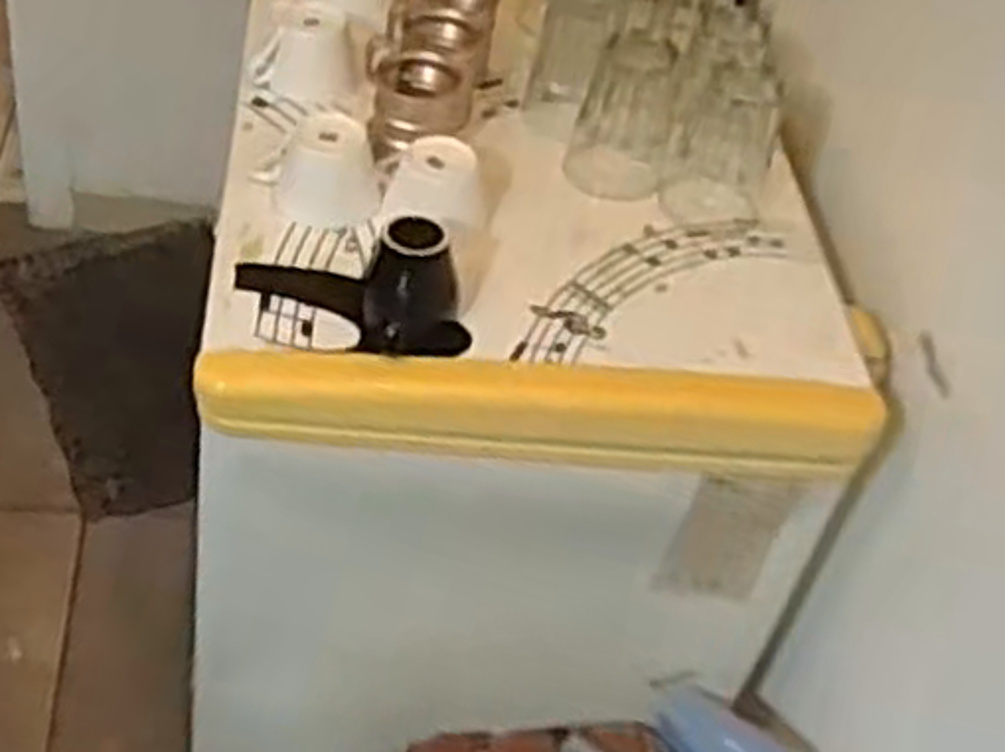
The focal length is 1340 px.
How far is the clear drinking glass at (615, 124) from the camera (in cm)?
117.7
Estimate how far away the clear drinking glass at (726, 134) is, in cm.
114.4
